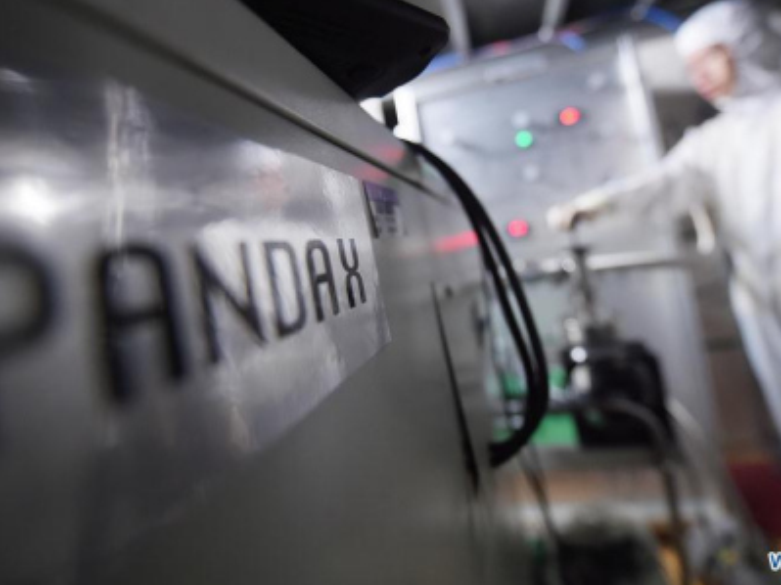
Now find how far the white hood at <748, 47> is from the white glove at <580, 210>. 52.7 cm
